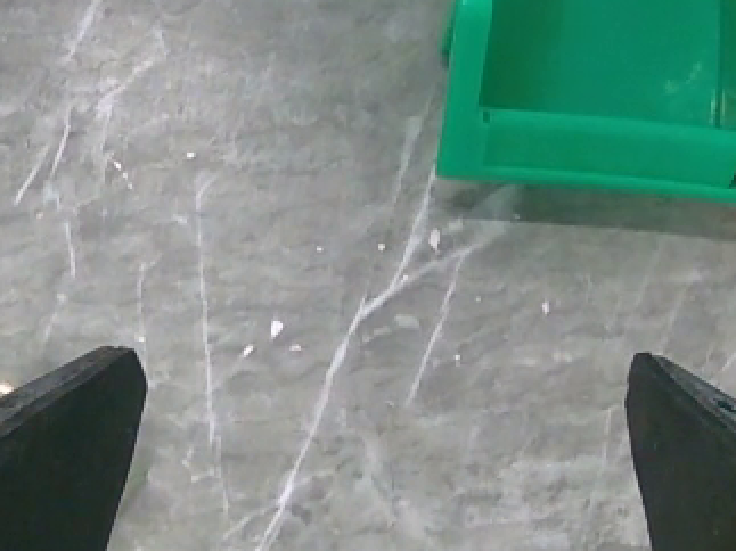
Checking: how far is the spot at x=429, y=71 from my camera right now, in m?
about 0.340 meters
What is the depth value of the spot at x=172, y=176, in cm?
about 33.6 centimeters
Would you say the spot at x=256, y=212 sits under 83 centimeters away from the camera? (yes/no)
yes
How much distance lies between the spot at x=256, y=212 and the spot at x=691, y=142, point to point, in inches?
about 6.2 inches
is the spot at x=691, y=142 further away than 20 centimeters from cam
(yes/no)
yes
